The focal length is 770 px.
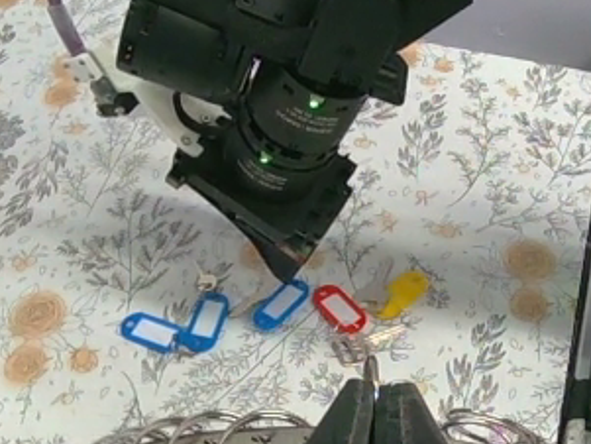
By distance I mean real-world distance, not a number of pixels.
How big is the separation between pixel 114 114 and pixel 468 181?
0.28 m

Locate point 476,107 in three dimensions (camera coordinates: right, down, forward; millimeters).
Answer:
(159, -101, 671)

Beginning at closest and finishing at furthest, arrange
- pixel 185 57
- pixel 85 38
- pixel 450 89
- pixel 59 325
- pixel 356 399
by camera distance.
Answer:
pixel 356 399, pixel 185 57, pixel 59 325, pixel 450 89, pixel 85 38

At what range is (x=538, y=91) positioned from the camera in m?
0.68

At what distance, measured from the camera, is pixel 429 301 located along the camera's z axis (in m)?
0.54

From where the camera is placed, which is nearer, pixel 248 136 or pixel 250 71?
pixel 250 71

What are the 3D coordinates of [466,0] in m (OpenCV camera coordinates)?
(0.072, -0.092, 0.324)

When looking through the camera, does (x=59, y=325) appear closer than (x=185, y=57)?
No

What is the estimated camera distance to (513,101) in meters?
0.67

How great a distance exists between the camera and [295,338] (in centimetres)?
52.6

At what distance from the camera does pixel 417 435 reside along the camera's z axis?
0.351ft

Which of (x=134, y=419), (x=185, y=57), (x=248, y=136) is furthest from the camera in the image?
(x=134, y=419)

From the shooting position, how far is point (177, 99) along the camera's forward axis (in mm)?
444

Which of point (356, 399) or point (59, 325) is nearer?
point (356, 399)

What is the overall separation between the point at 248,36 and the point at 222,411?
24.4 centimetres

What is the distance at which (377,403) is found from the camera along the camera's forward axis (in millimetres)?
127

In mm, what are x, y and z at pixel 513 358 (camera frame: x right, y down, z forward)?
(147, 92, 499)

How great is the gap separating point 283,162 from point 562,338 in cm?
23.8

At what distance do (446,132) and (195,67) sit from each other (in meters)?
0.33

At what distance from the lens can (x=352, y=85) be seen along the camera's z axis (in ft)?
1.15

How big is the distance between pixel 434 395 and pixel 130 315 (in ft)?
0.72

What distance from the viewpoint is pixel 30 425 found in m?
0.50

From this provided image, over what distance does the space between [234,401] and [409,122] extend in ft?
0.97
